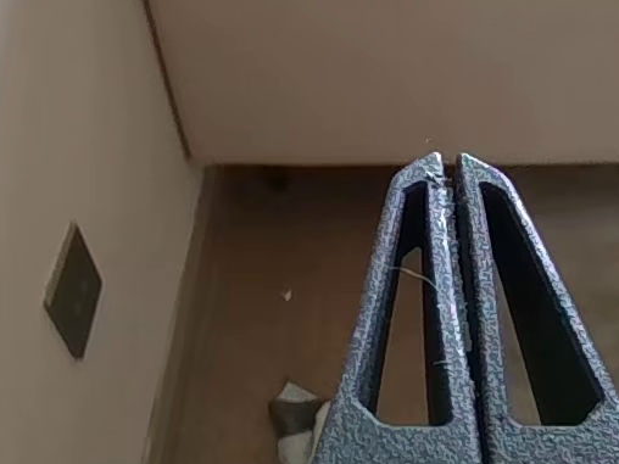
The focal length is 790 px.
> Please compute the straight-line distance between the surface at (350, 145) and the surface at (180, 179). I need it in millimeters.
Somewhere around 221 mm.
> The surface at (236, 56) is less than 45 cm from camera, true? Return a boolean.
False
